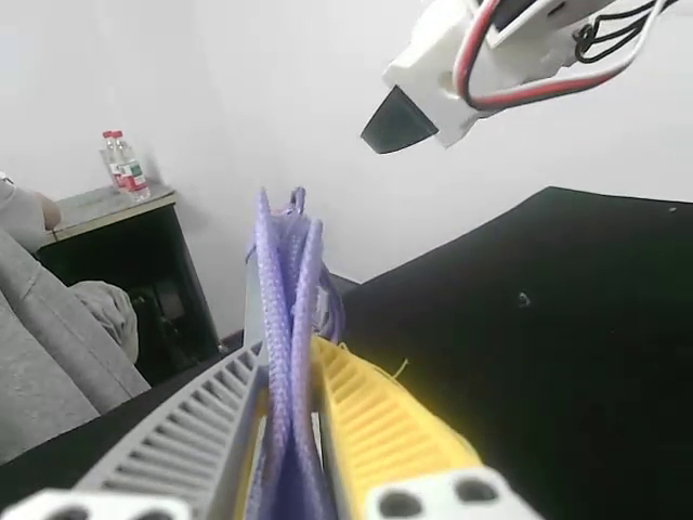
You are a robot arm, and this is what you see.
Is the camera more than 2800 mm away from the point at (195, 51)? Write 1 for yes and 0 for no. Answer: 0
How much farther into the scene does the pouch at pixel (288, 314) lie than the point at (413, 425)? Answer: Roughly 30 mm farther from the camera.
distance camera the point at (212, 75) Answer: It's about 1426 mm away.
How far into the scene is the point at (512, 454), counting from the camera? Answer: Estimated at 337 mm.
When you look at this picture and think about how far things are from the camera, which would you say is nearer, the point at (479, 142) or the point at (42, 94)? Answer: The point at (479, 142) is nearer the lens.
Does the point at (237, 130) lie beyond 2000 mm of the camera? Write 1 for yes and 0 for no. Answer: 0
